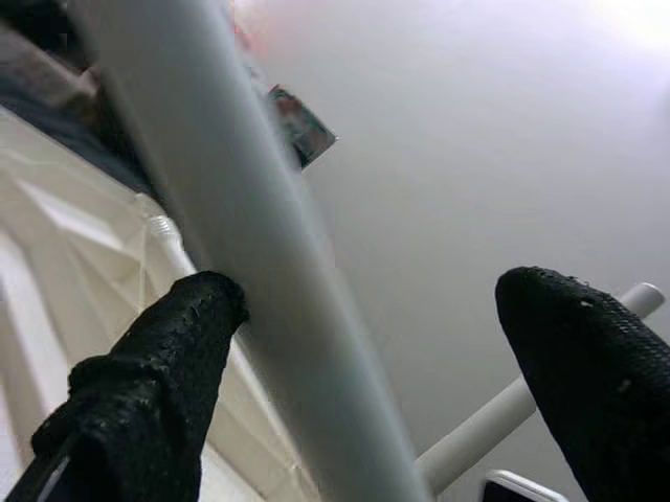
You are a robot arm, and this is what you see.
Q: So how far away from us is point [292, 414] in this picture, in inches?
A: 4.2 inches
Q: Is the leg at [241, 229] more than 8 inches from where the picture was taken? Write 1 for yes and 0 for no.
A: 0
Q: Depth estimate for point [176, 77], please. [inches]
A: 3.1 inches
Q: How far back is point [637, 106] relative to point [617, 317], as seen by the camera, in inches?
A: 30.3 inches
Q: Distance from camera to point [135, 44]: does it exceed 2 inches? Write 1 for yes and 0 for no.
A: 1
